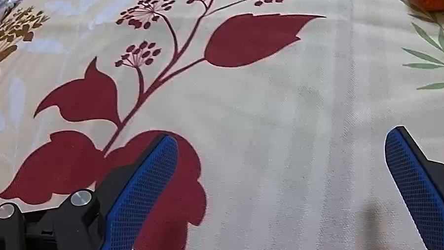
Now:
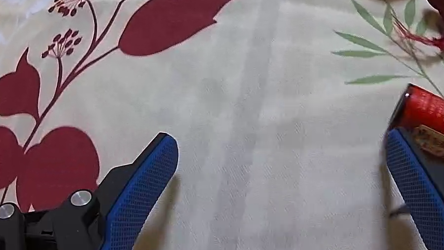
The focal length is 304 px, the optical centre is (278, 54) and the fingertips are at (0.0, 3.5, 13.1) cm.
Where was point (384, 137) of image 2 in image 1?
out of view
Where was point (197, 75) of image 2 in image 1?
[292, 85]
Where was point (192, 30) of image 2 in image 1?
[278, 45]
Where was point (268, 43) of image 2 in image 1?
[349, 57]
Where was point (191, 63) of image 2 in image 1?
[284, 74]
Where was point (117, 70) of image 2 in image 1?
[207, 80]
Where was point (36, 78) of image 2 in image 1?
[112, 85]
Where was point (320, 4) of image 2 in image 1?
[387, 25]
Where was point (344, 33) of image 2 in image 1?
[410, 50]
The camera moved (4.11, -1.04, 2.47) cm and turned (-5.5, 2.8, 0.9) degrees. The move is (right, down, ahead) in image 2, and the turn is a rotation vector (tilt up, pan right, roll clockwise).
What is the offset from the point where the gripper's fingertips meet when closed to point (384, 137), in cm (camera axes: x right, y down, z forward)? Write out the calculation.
In image 1: out of view, so can't triangulate
Depth ≈ 12.4 cm
Right of the camera ≈ 4.7 cm
Down from the camera ≈ 3.6 cm
Offset = (right, down, depth) - fingertips = (4.7, 3.6, 12.4) - (0.0, 3.5, 13.1) = (4.7, 0.1, -0.7) cm
Between the fingers? maybe
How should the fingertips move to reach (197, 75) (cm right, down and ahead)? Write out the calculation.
In image 1: (292, 85)
Lens distortion: small
Without the rotation = (292, 85) rotated by (5.5, -2.8, -0.9) degrees = (277, 56)
Disparity in x = 277 - 197 = 80 px
Pixels from centre = 277 - 278 = -1 px
Depth = (focal length * move right - pixels from centre * move ahead) / disparity = (304 * 4.11 - (-1) * 2.47) / 80 = (1249.44 - (-2.47)) / 80 = 1251.91 / 80 = 15.6 cm
Right of the camera = (x - centre x) * depth / focal length = (197 - 278) * 15.6 / 304 = -4.2 cm
Down from the camera = (y - centre y) * depth / focal length = (75 - 54) * 15.6 / 304 = 1.1 cm
Offset = (right, down, depth) - fingertips = (-4.2, 1.1, 15.6) - (0.0, 3.5, 13.1) = (-4.2, -2.4, 2.5) cm
Between the fingers? no
